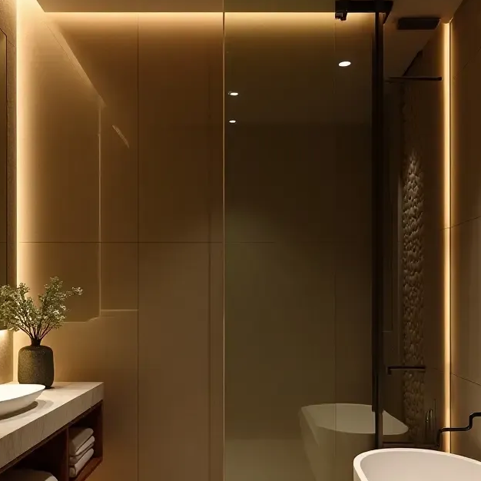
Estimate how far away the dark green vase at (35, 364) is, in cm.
323.6
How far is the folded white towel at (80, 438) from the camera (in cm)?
309.4
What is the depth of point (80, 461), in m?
3.057
